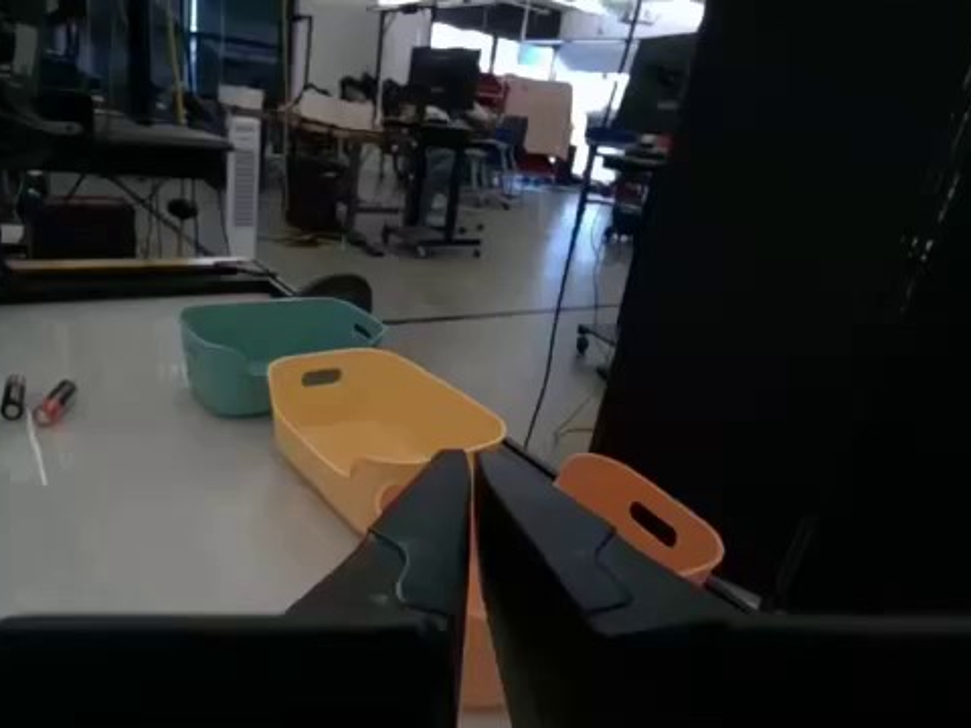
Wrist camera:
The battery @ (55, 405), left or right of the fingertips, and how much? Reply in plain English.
Just about 252 millimeters left.

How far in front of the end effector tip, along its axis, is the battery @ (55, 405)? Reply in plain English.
Still 317 millimeters.

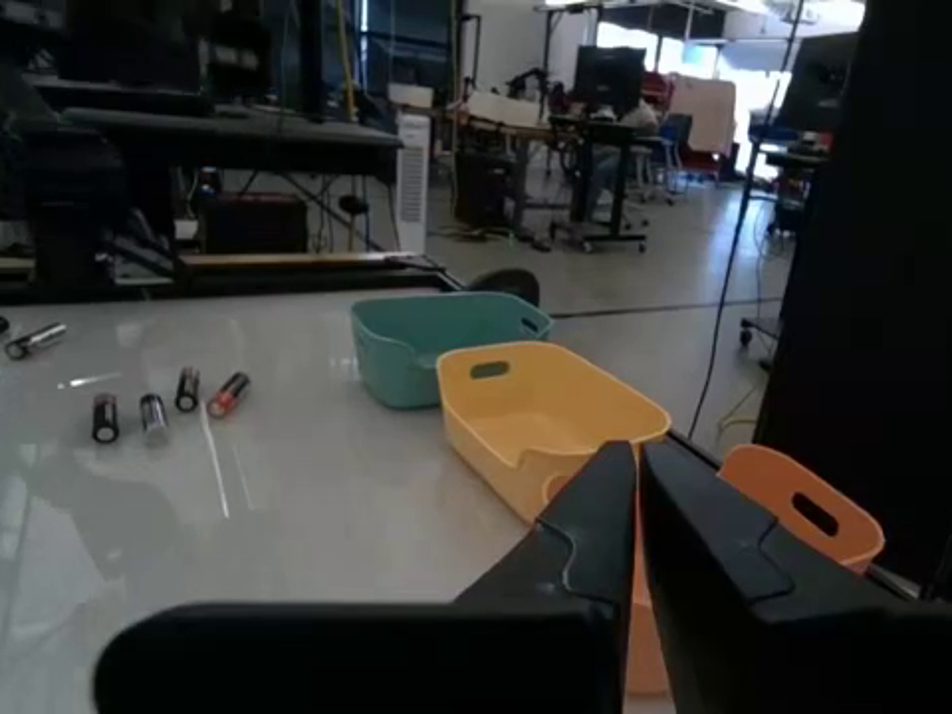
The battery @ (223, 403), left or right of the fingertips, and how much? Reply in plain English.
Just about 254 millimeters left.

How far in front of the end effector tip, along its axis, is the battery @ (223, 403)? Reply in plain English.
Still 311 millimeters.

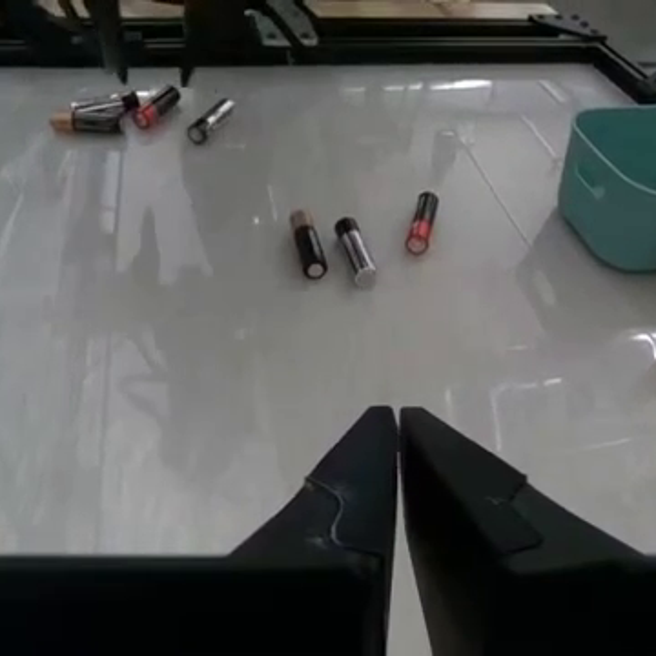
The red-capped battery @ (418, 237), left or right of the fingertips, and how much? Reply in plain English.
Just about 37 millimeters right.

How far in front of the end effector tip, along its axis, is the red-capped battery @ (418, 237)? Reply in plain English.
Still 249 millimeters.

